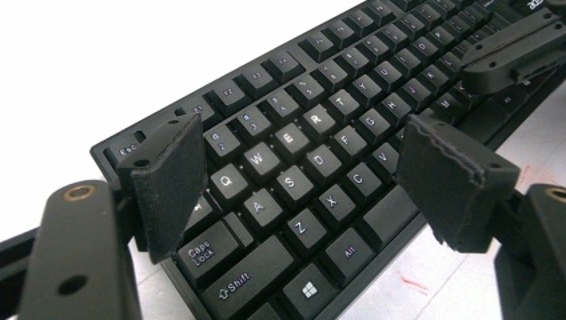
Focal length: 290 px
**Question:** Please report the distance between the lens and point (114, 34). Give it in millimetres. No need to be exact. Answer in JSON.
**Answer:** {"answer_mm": 189}

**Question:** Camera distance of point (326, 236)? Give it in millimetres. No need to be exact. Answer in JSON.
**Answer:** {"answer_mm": 128}

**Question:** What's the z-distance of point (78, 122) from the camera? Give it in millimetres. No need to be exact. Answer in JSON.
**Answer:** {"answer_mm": 158}

